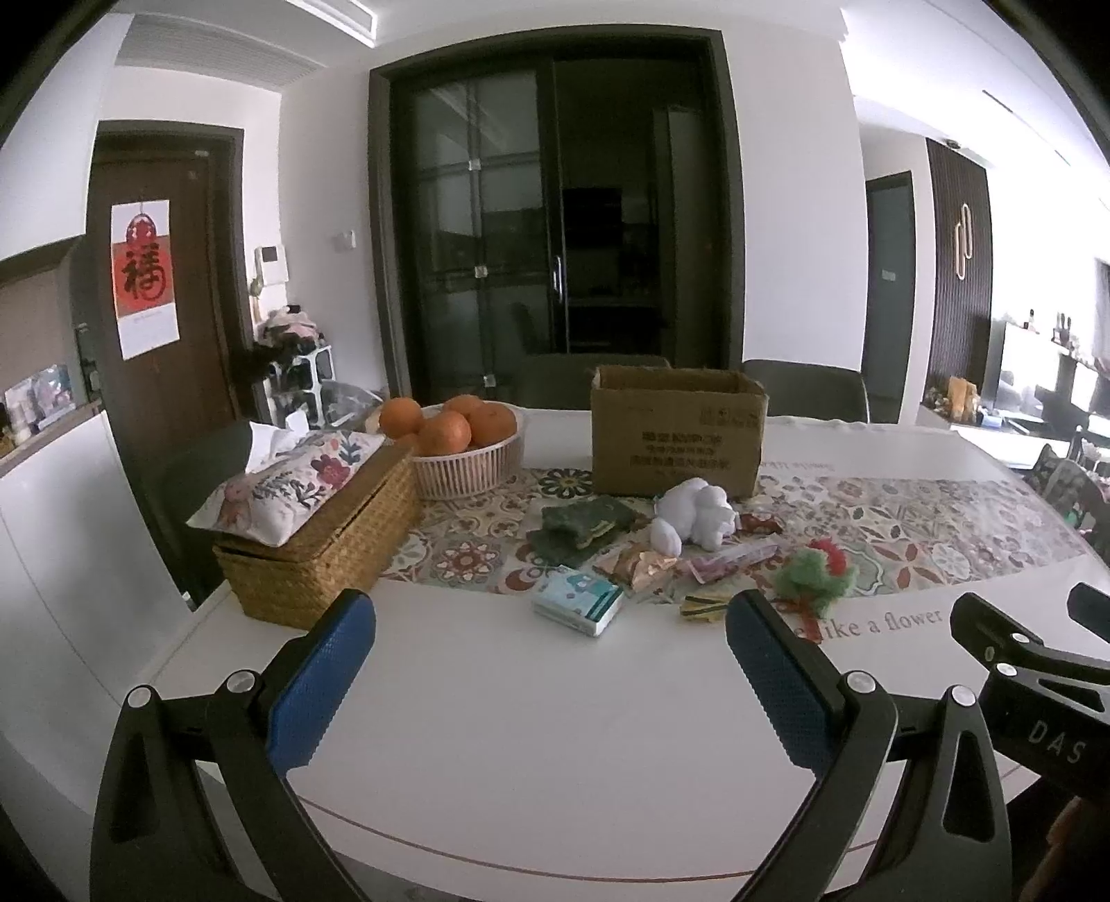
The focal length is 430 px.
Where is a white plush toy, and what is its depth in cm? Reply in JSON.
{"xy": [695, 508], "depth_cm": 46.5}
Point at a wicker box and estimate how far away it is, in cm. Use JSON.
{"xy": [360, 527], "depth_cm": 41.2}
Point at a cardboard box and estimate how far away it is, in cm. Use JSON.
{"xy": [664, 427], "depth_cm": 52.9}
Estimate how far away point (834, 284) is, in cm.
135.0
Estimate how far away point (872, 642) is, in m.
0.302
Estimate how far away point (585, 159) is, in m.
1.453
